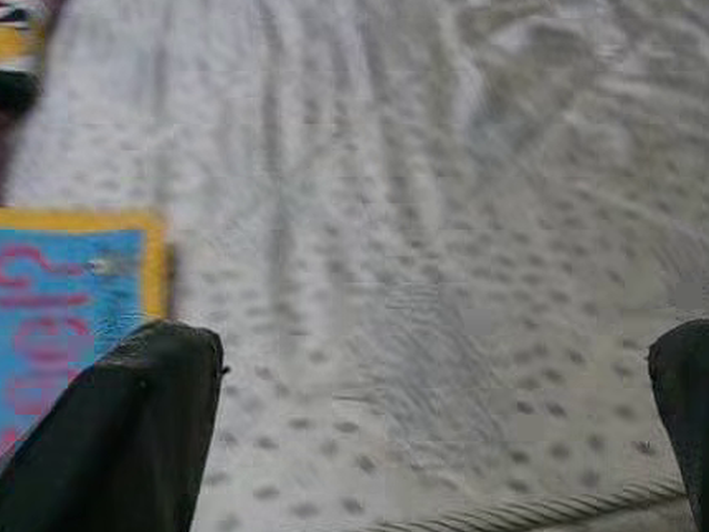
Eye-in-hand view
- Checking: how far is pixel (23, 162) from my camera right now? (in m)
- 0.405 m
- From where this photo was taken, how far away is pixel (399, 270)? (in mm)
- 342 mm
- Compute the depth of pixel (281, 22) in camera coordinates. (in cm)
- 53.2 cm
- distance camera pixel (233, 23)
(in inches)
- 20.8 in
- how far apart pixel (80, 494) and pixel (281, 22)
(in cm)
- 51.6 cm
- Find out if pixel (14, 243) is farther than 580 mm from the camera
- no
